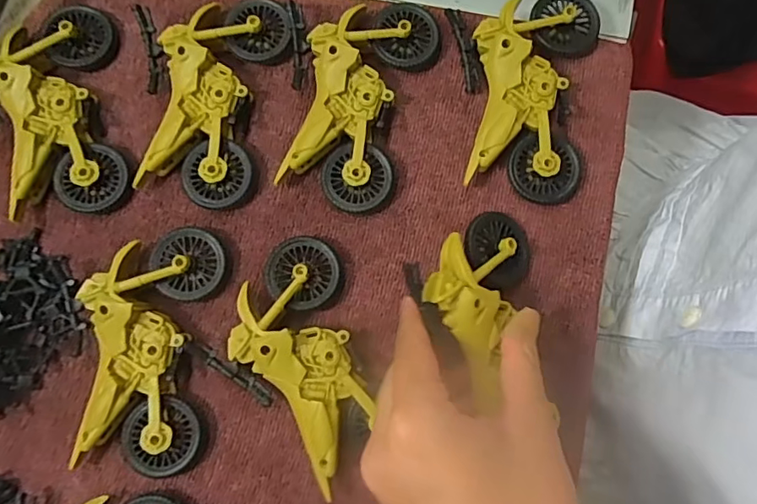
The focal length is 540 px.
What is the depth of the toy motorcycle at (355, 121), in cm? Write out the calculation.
Edge pixels: (406, 4), (336, 207)
Actual span ≈ 11.5 cm
Span in the image = √((406 − 336)² + (207 − 4)²) = 215 px
Distance = focal length × actual span / span in the image = 540 × 11.5 / 215 = 28.9 cm
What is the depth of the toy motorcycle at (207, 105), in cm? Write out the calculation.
Edge pixels: (246, 13), (213, 209)
Actual span ≈ 10.6 cm
Span in the image = √((246 − 213)² + (209 − 13)²) = 199 px
Distance = focal length × actual span / span in the image = 540 × 10.6 / 199 = 28.8 cm
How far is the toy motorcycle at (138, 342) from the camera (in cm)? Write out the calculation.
Edge pixels: (188, 257), (70, 469)
Actual span ≈ 11.9 cm
Span in the image = √((188 − 70)² + (469 − 257)²) = 243 px
Distance = focal length × actual span / span in the image = 540 × 11.9 / 243 = 26.4 cm
